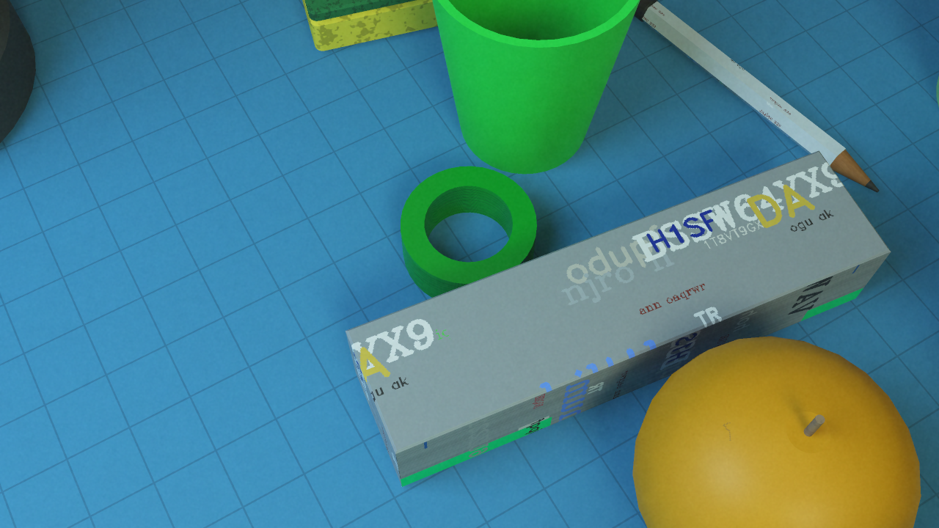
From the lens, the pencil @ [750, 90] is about 0.410 metres away.
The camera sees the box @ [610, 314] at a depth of 0.333 metres.
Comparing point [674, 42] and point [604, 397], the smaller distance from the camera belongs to point [604, 397].
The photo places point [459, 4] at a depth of 0.374 metres.
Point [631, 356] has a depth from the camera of 0.326 metres.
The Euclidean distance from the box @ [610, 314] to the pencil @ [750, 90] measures 0.134 metres.
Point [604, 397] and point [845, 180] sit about 0.137 metres from each other.
